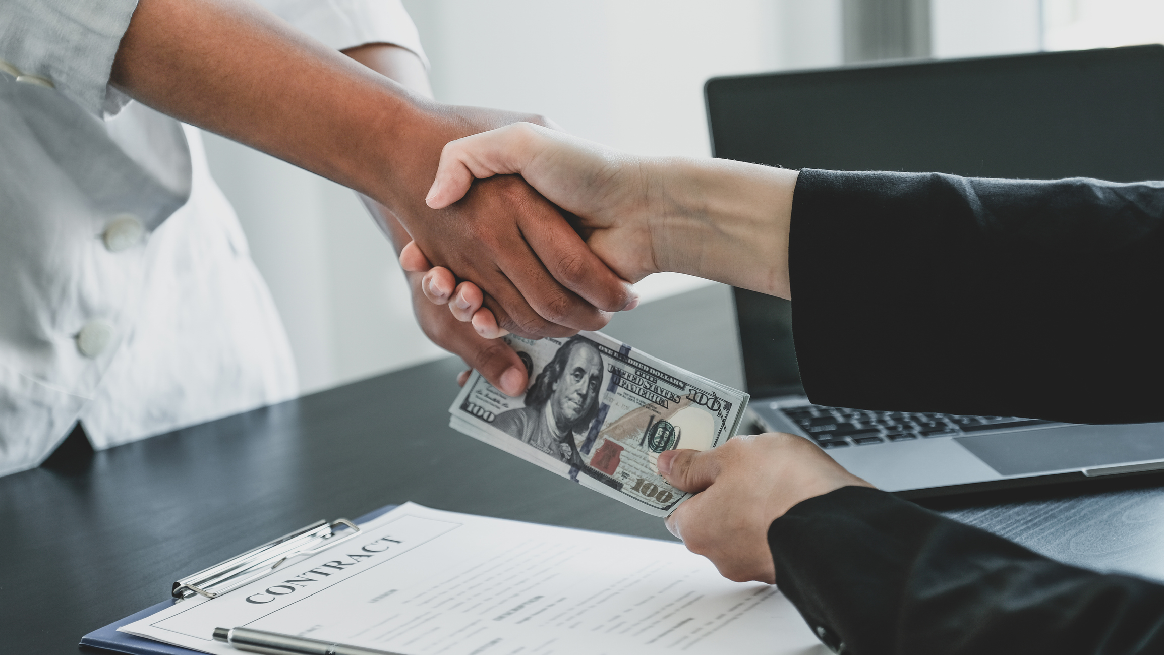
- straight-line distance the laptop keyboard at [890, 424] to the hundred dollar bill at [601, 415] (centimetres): 15.7
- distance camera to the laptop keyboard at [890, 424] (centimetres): 65.1
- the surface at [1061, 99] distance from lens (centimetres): 77.4
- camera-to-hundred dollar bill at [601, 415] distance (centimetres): 62.6
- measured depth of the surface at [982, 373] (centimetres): 53.2
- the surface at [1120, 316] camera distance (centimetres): 51.9
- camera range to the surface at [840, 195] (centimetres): 54.8
